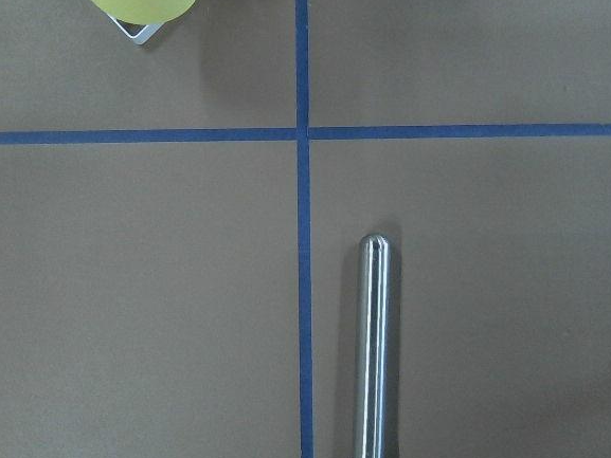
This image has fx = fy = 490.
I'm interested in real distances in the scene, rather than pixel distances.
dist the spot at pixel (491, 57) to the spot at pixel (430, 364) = 10 inches
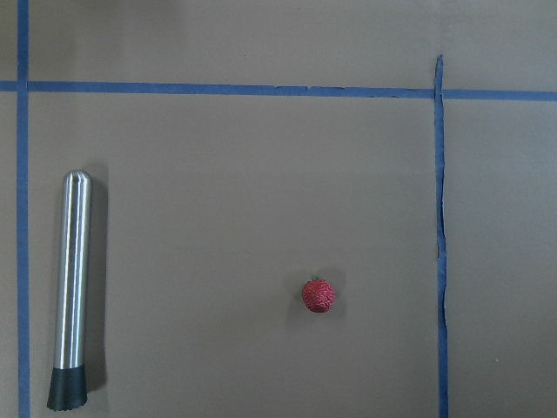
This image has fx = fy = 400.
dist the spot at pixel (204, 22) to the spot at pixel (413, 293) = 13 inches
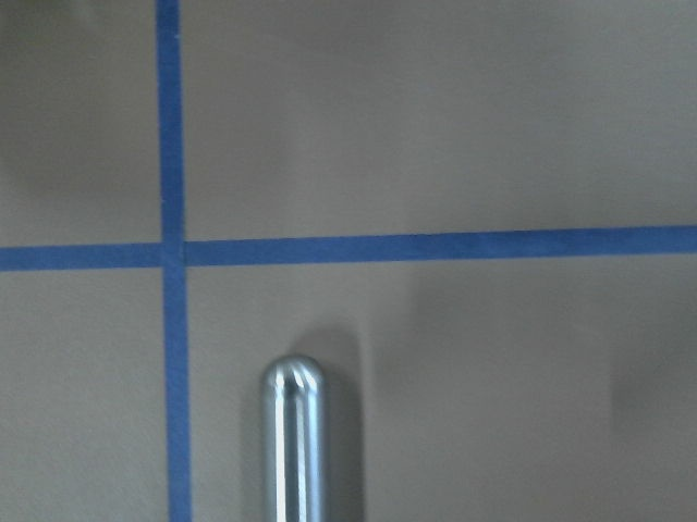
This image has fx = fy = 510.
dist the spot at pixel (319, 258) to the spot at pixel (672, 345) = 5 inches
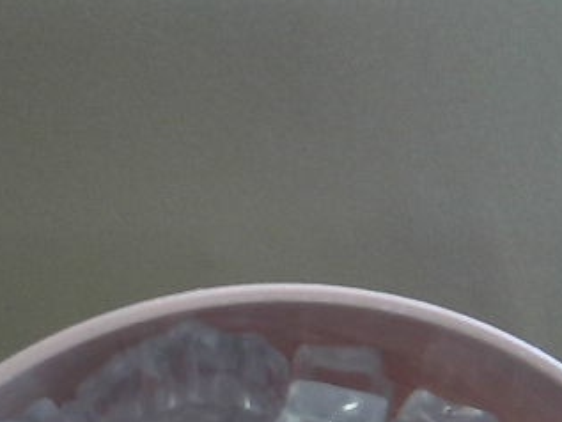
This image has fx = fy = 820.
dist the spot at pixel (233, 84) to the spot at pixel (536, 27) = 4 inches
